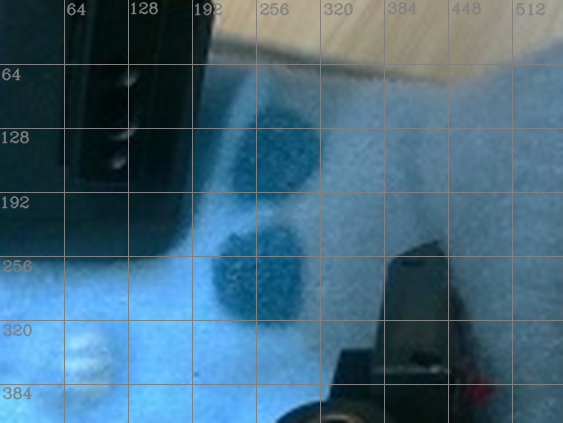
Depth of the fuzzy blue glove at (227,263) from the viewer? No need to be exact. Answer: 113 millimeters.
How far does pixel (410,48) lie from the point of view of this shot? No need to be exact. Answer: 296 millimeters.
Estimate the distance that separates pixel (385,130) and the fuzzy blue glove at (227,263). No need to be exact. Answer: 30 millimeters.
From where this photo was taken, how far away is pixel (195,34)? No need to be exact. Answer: 102 millimeters.
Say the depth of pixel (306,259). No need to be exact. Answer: 101 millimeters.
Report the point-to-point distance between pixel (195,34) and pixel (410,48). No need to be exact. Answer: 206 millimeters.
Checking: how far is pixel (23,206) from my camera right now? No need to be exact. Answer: 108 millimeters.
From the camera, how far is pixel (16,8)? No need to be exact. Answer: 96 millimeters.
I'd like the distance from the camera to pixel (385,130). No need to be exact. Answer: 99 millimeters.
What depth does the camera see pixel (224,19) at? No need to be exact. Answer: 360 millimeters.
